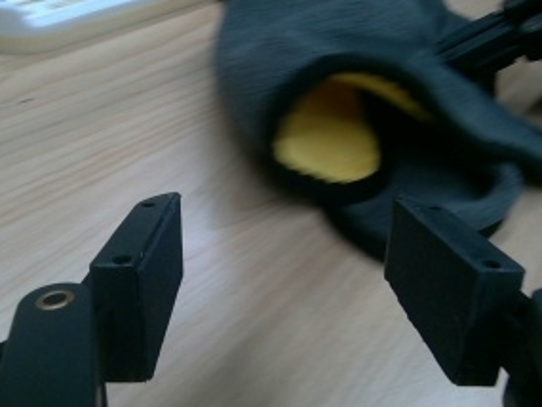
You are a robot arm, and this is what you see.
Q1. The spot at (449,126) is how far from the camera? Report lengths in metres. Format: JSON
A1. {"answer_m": 0.190}

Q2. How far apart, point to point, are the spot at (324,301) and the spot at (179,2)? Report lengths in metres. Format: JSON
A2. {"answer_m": 0.210}

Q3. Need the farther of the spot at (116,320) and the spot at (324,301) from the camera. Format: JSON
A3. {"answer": "spot at (324,301)"}

